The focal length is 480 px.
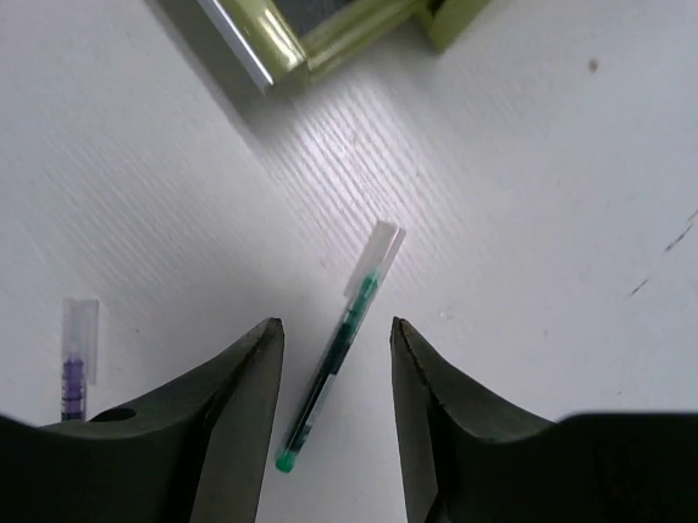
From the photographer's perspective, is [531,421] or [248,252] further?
[248,252]

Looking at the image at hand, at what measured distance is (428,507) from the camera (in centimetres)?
7.8

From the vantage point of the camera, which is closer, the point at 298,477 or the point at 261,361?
the point at 261,361

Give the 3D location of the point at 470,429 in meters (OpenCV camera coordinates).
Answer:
(0.017, 0.024, 0.067)

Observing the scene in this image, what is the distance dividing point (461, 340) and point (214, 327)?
0.434ft

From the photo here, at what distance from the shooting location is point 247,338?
4.84 inches

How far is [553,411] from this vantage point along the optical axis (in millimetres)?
272

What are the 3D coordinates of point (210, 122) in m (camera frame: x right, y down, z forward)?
(-0.067, -0.068, 0.235)

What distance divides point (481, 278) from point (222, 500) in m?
0.202

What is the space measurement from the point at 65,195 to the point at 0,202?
0.096ft

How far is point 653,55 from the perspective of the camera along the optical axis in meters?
0.261

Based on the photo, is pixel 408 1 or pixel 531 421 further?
pixel 408 1

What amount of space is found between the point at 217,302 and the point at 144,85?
110 mm

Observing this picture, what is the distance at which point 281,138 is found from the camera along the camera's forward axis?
0.240m

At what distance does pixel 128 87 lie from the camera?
9.04 inches

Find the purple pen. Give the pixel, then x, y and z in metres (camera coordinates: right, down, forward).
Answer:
[73, 365], at (-0.135, 0.051, 0.233)

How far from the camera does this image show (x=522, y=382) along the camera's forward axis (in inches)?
10.53

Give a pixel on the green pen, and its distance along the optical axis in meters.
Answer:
(333, 367), 0.248 meters

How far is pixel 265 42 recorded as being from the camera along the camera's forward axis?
16.2 centimetres
